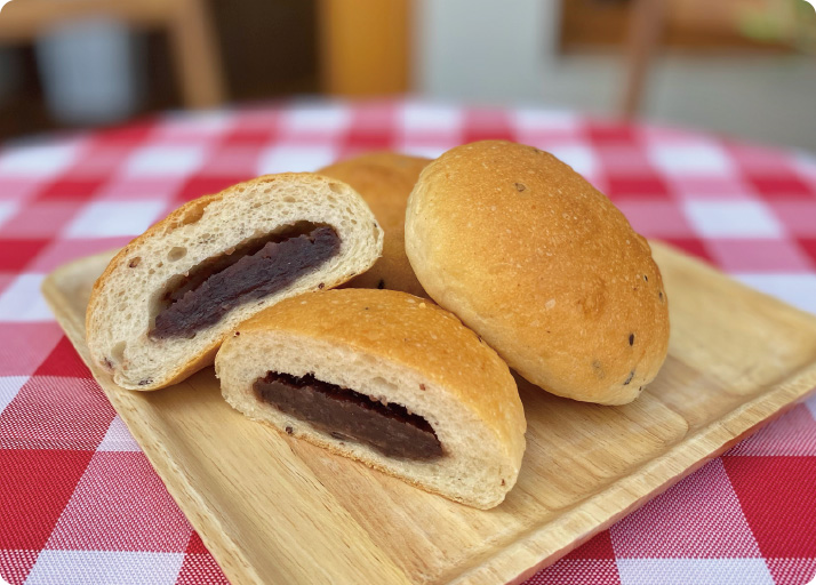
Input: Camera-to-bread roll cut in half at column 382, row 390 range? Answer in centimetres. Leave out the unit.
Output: 32.4
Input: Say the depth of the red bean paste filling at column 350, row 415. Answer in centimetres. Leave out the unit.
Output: 33.2
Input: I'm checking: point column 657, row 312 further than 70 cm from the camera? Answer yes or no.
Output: No
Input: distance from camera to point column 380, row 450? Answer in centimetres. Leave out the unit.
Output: 33.1
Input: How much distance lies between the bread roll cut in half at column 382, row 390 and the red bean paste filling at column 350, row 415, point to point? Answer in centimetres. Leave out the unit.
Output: 1.5
